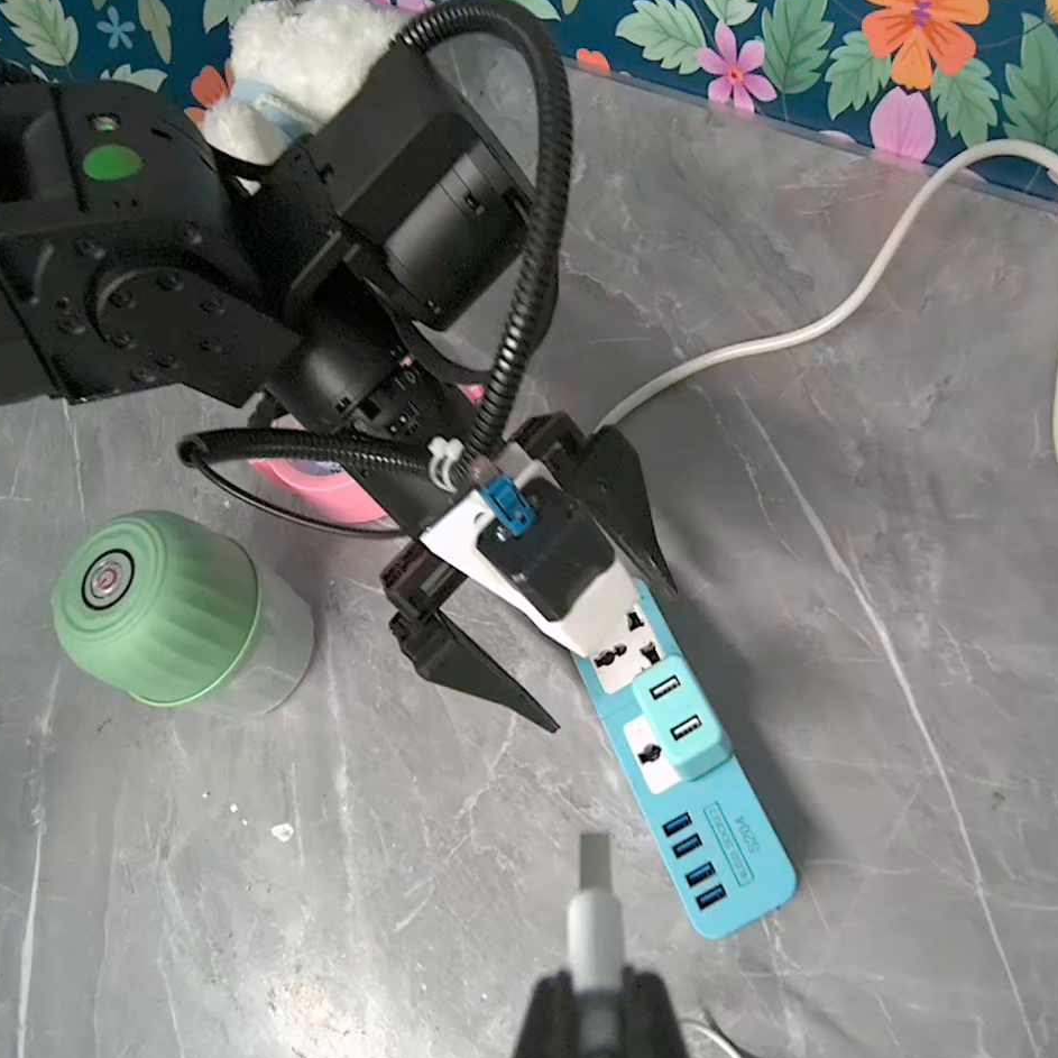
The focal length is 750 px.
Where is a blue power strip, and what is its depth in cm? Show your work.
Location: (718, 846)
Edge pixels: (639, 804), (735, 756)
Size in pixels = √((735 − 639)² + (804 − 756)²) = 107 px
True size ≈ 4.8 cm
Distance from the camera = focal length × true size ÷ size in pixels = 750 × 4.8 ÷ 107 = 33.6 cm
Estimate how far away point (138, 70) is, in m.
0.67
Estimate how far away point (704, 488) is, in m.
0.43
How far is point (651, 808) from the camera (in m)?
0.34
